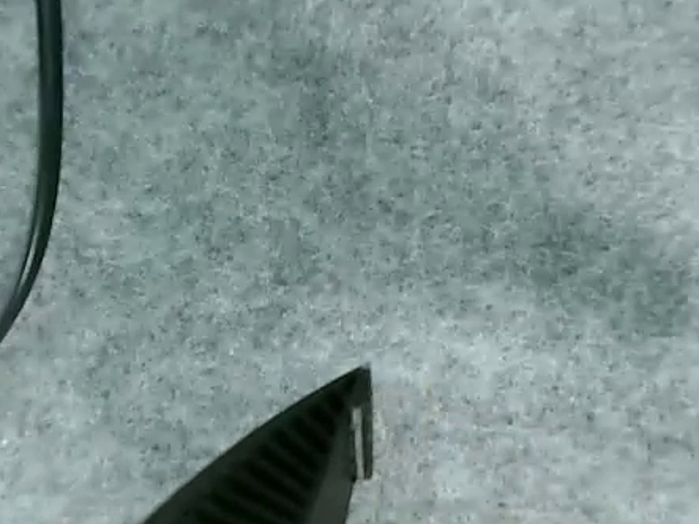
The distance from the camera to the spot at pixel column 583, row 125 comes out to 0.126 m.
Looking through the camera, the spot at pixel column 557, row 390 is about 0.135 m away.
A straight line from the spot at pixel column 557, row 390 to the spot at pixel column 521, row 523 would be 0.029 m long.
